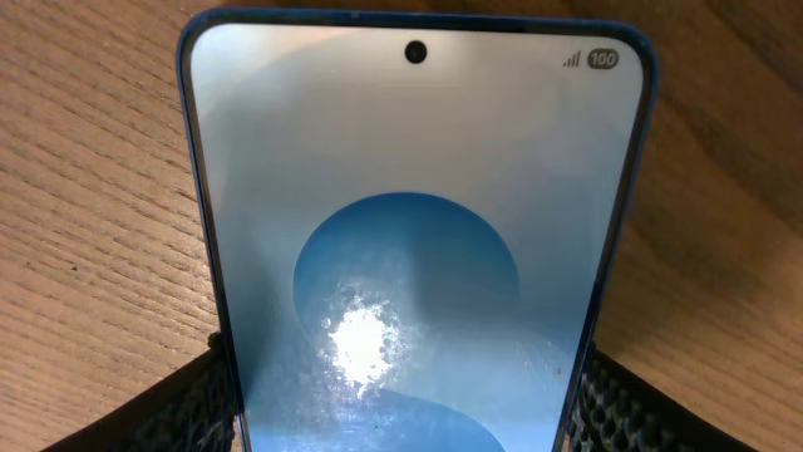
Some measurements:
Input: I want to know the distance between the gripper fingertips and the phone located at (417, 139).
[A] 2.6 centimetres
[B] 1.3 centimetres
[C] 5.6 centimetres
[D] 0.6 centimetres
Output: [C] 5.6 centimetres
